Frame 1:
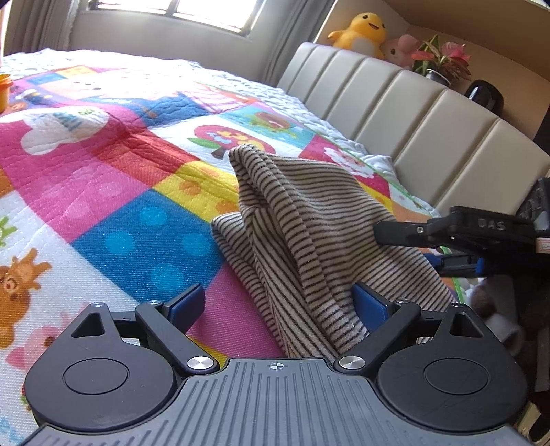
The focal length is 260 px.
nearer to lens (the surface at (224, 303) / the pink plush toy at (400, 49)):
surface at (224, 303)
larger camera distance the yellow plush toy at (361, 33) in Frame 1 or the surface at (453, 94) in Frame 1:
yellow plush toy at (361, 33) in Frame 1
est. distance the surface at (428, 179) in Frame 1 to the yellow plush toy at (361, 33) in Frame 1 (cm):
93.0
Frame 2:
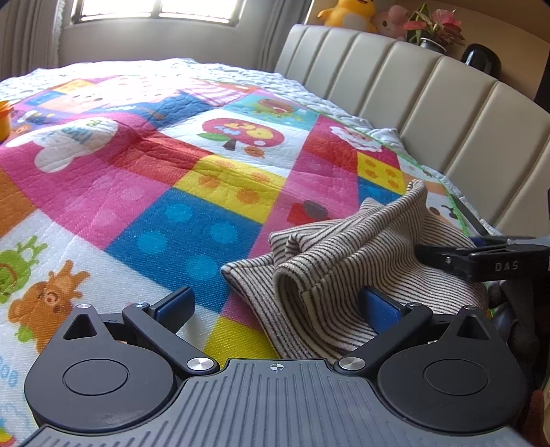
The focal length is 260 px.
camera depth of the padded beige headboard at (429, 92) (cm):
51.3
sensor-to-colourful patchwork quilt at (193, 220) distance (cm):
19.5
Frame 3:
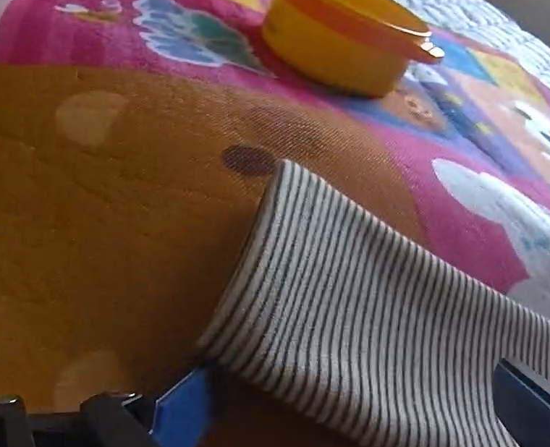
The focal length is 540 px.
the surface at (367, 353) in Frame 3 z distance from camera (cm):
16.9
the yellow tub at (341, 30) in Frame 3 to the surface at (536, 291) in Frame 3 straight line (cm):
20.4
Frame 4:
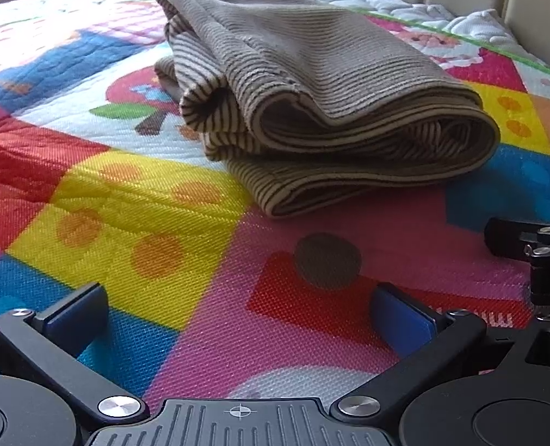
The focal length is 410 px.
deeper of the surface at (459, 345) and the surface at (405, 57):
surface at (405, 57)
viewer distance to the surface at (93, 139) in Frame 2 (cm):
22.4
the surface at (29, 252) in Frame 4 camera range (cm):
15.1
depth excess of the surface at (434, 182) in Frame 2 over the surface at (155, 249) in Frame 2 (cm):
25.3
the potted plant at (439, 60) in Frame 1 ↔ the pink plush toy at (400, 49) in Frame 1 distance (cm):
50.9
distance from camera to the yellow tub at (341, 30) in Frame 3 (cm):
33.4
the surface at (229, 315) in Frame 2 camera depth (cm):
14.3
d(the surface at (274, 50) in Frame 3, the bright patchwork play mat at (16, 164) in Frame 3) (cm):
23.5
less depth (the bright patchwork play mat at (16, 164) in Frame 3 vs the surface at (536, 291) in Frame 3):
bright patchwork play mat at (16, 164) in Frame 3
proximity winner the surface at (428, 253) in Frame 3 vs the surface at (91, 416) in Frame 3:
surface at (91, 416) in Frame 3
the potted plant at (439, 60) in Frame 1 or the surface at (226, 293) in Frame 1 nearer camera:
surface at (226, 293) in Frame 1
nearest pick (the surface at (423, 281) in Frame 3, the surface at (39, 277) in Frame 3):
surface at (39, 277) in Frame 3
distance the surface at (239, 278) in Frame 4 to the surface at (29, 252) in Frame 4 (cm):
9.0
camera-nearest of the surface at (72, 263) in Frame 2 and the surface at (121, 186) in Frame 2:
surface at (72, 263) in Frame 2
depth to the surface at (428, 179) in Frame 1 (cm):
54.7
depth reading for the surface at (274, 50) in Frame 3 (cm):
36.1
